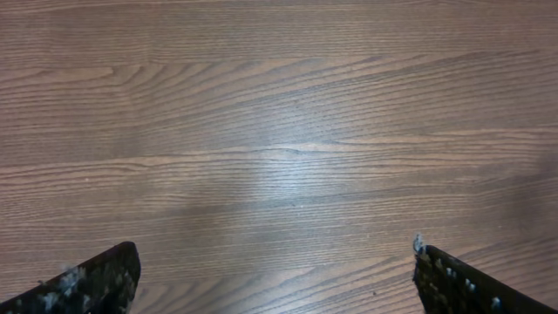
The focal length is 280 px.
1. What depth does the camera see pixel (327, 228) at? (in inches) Answer in JSON.
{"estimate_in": 14.8}
2. How far off is pixel (327, 228) from pixel (173, 195)? (in inches) Answer in JSON.
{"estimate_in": 8.0}
3. Is pixel (493, 223) located more distant from the camera compared to pixel (440, 270)? Answer in JSON.
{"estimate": true}
4. Based on this photo, what's the distance between pixel (298, 169) and pixel (493, 223)? (in inches) Answer in JSON.
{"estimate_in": 11.4}
5. depth of pixel (316, 157)
(in inches) Answer in JSON.
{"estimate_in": 15.1}
6. Depth of pixel (298, 169) from the viewer? (in inches) Answer in JSON.
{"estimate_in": 15.0}
7. What's the depth of pixel (208, 17) in this frame? (in inches) Answer in JSON.
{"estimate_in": 15.5}
8. Depth reading at pixel (173, 195)? (in inches) Answer in JSON.
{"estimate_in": 14.1}
